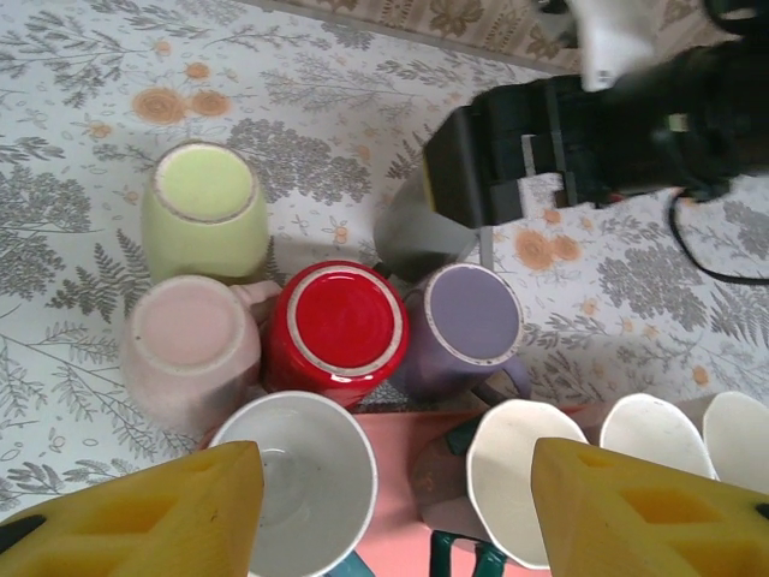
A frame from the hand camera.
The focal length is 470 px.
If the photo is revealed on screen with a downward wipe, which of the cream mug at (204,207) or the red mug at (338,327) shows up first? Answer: the cream mug
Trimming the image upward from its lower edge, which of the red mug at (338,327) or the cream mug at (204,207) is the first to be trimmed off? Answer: the red mug
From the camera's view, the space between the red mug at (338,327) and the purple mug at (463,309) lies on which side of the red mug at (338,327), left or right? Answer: right
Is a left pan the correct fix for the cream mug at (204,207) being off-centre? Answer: yes
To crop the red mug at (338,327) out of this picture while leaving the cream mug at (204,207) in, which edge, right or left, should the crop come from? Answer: right
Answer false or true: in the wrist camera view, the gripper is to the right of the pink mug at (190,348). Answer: true
